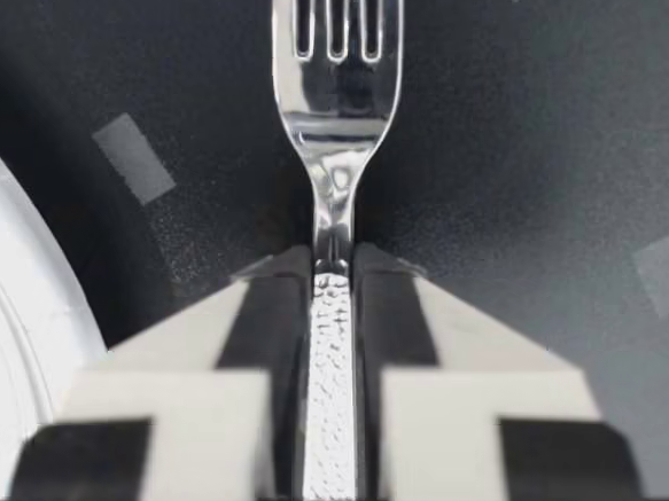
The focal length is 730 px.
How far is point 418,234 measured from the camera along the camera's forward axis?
0.523 ft

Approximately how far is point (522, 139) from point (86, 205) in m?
0.09

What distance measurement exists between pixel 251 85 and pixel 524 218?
0.210ft

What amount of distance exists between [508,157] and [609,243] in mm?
30

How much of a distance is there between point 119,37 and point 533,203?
3.59 inches

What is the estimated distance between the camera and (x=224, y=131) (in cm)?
15.1

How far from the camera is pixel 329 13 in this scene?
130 mm

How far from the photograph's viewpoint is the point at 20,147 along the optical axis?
0.504ft

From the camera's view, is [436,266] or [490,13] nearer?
[490,13]

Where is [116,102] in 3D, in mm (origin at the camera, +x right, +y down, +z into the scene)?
(-45, -30, 150)

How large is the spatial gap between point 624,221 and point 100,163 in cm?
11.2

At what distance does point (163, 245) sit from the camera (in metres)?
0.16

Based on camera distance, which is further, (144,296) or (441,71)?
(144,296)

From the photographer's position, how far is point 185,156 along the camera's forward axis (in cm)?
15.4

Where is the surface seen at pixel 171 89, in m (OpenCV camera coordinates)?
(-0.033, -0.032, 0.148)

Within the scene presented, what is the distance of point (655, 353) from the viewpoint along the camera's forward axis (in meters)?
0.17

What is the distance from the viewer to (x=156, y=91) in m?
0.15

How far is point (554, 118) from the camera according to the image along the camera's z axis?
0.490 ft

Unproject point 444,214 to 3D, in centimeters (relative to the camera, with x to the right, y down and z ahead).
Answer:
(2.4, -0.8, 15.8)

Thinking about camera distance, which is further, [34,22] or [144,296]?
[144,296]

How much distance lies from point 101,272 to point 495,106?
0.09m
